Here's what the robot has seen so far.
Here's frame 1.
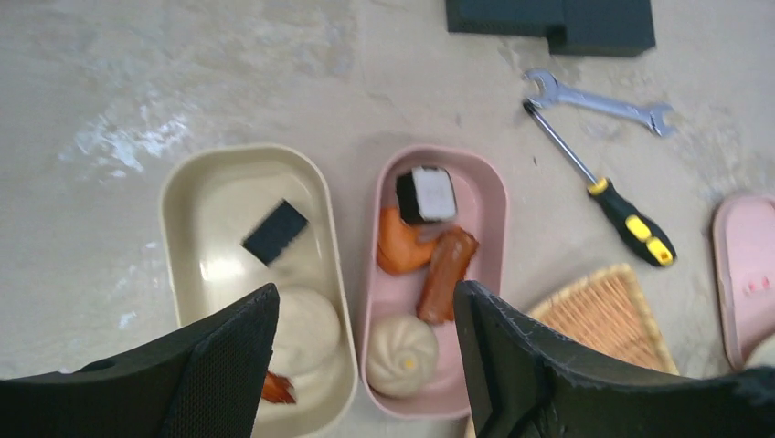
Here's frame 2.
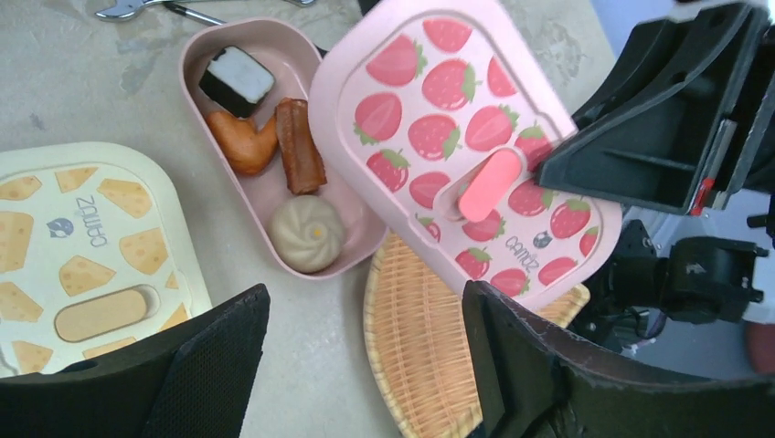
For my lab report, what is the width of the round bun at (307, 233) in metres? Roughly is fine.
Best guess: 0.05 m.

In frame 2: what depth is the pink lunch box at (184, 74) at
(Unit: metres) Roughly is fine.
0.26 m from the camera.

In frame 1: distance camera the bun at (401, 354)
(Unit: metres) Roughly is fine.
Close to 0.27 m.

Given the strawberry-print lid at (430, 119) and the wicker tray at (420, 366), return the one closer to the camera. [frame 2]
I'd say the strawberry-print lid.

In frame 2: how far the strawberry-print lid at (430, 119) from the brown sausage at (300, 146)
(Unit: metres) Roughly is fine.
Straight line: 0.15 m.

